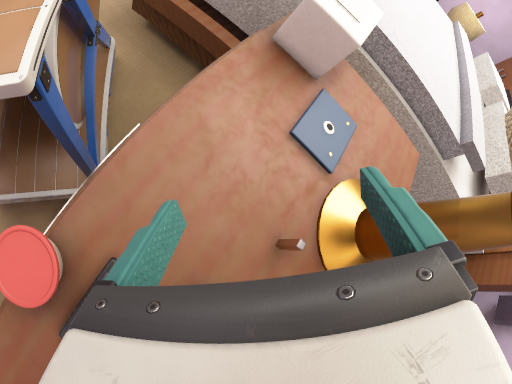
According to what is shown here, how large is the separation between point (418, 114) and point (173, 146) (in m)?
0.856

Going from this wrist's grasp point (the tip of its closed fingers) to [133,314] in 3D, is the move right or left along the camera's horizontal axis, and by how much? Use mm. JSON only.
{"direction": "left", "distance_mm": 41}

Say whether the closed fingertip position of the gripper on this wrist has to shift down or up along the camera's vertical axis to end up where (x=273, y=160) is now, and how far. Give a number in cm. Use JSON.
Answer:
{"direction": "up", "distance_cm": 5.5}

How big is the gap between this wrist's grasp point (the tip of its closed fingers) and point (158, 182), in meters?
0.231

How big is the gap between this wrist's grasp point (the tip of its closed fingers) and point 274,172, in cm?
26.8

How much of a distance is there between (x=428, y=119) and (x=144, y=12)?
51.08 inches

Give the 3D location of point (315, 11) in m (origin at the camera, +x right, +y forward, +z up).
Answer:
(0.104, 0.368, 0.315)

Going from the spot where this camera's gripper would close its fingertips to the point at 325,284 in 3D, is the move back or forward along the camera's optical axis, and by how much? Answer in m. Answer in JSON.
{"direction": "back", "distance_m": 0.094}

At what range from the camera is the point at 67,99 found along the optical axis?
473 mm

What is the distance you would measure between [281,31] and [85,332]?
21.01 inches

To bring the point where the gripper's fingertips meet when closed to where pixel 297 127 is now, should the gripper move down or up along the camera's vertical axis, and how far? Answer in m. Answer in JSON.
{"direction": "up", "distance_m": 0.117}

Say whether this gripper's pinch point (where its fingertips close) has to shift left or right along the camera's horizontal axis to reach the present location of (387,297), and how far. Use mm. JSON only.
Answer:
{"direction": "right", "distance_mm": 23}

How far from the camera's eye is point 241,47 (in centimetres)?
43.4

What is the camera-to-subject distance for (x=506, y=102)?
111.8cm

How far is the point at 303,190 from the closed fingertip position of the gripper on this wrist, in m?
0.293

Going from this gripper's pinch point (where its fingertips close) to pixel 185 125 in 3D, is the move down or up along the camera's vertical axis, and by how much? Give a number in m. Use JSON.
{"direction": "up", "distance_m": 0.102}

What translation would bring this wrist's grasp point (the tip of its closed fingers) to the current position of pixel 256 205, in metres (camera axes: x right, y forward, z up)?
(-0.006, 0.241, -0.017)

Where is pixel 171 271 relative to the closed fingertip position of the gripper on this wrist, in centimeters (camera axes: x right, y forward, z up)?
(-12.0, 17.1, -10.2)

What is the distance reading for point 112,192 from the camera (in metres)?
0.306

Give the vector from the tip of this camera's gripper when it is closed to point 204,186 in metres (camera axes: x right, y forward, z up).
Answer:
(-0.080, 0.211, 0.012)
